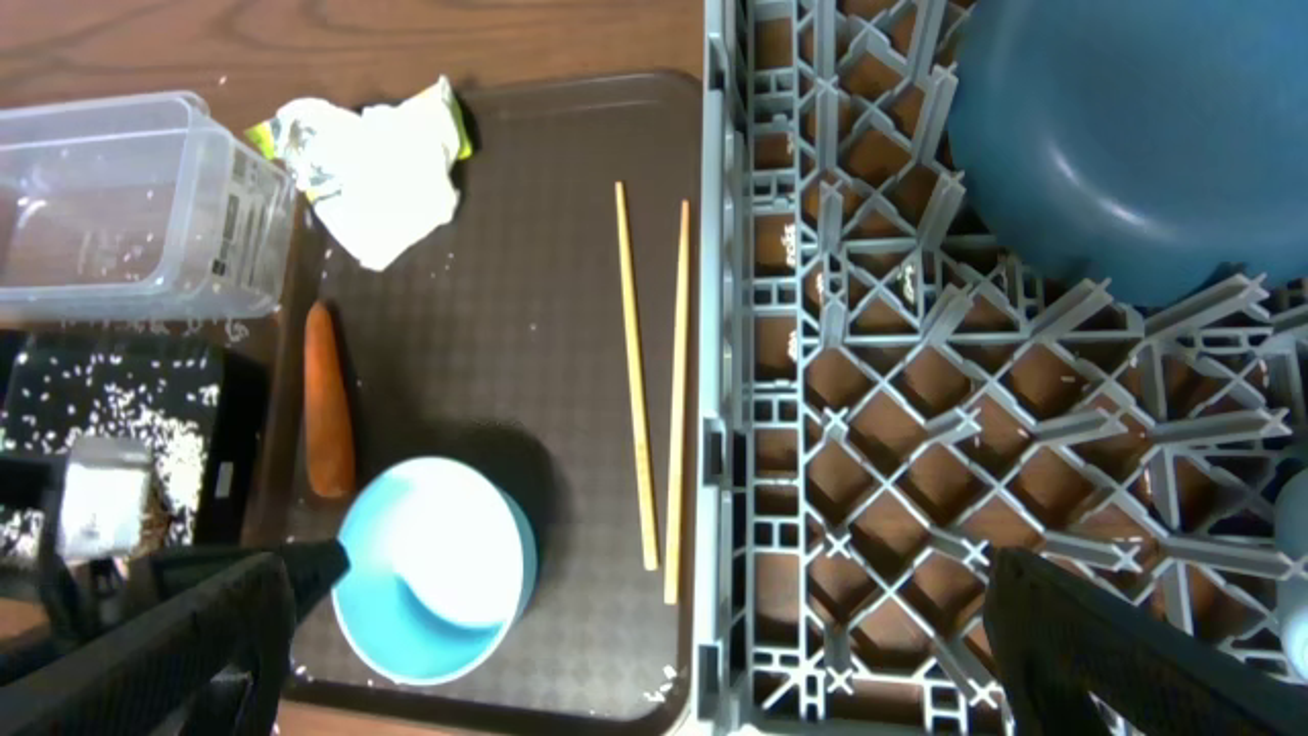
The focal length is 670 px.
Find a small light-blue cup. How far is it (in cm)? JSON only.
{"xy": [434, 589], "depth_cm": 40.7}
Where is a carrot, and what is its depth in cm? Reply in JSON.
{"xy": [330, 438], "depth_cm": 42.4}
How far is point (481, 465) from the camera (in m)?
0.42
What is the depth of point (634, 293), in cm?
41.1
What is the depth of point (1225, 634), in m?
0.30
